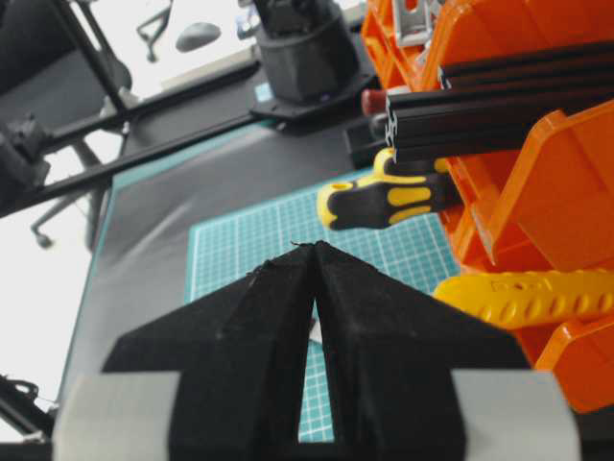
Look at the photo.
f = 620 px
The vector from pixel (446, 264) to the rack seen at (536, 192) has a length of 0.358 m.
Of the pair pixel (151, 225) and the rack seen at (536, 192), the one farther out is pixel (151, 225).
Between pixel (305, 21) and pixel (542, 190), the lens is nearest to pixel (542, 190).
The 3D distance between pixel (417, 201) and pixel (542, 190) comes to 0.159 m.
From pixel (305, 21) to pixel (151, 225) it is 0.298 m.
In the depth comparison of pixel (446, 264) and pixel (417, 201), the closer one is pixel (417, 201).
